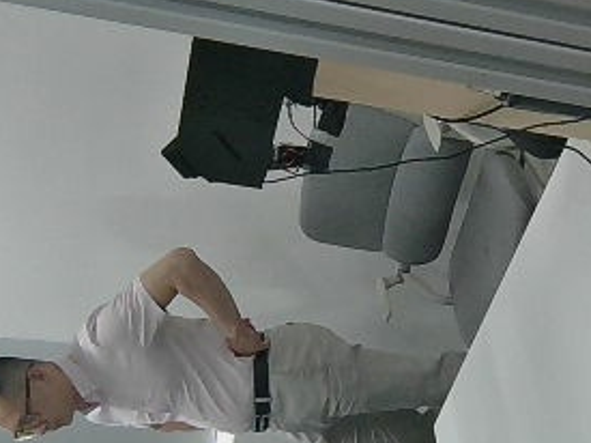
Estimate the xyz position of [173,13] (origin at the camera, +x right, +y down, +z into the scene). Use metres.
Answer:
(-0.053, -0.091, 0.448)

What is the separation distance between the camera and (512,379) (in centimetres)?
148.4

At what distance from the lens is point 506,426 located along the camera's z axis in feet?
4.85

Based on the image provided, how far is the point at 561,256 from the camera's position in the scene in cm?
136.7

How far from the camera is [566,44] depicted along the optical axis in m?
0.46

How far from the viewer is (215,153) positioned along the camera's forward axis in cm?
128.7

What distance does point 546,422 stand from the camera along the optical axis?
4.411 feet

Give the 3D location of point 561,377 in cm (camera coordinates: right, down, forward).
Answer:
(36.2, 21.2, 131.8)

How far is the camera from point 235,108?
1245mm

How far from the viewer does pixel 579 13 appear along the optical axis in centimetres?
45.9

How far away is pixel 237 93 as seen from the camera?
48.50 inches

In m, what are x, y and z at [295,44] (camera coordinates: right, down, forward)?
(0.000, -0.081, 0.460)
